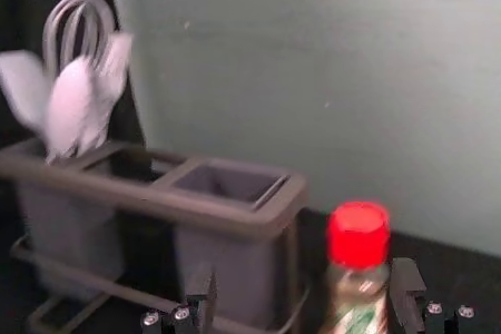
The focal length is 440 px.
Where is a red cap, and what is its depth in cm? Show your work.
Pixel: (359, 226)
Edge pixels: (358, 202), (358, 268)
Apparent span = 268 - 202 = 66 px
True span: about 3.6 cm
Depth = focal length * true span / apparent span = 440 * 3.6 / 66 = 24.0 cm
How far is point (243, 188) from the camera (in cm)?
29.6
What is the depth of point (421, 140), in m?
0.758
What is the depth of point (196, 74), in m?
0.951
